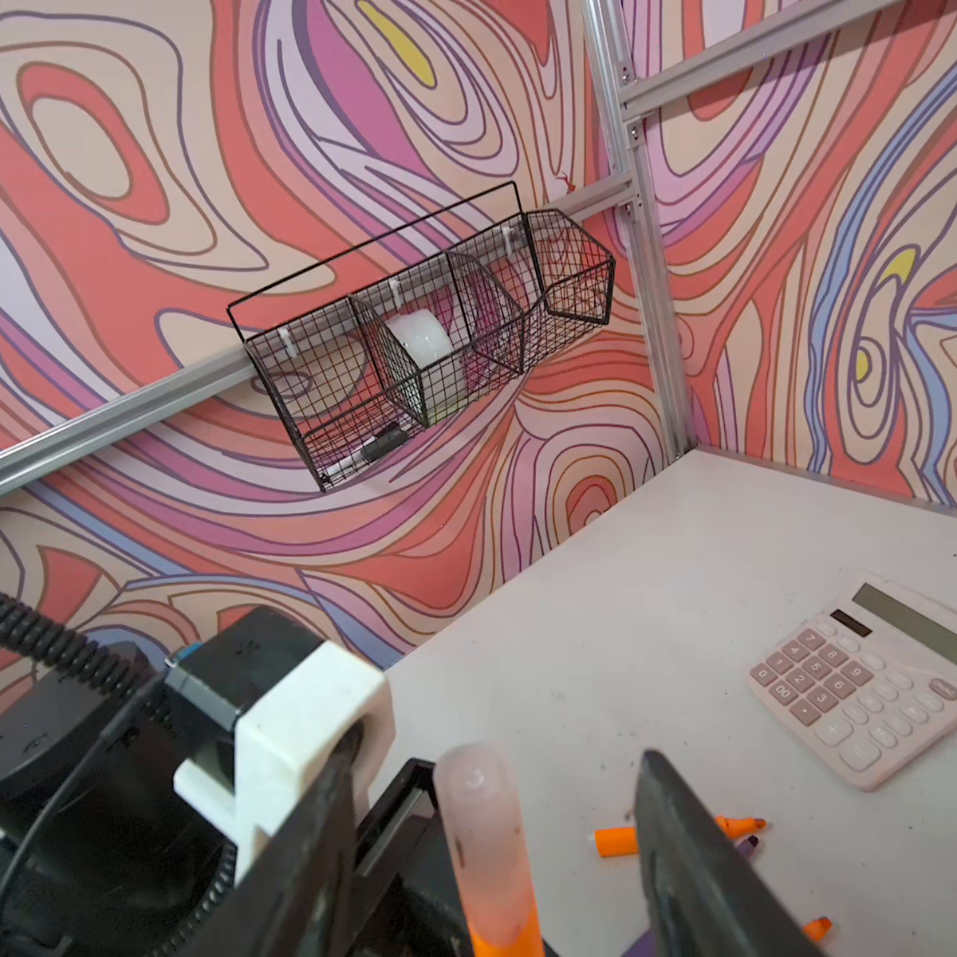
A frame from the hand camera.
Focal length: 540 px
Q: How wide must the gripper open to fit around the calculator?
A: 0.149 metres
Q: What is the Euclidean distance between the orange pen near [614, 839] and the calculator near [880, 672]?
A: 0.238 metres
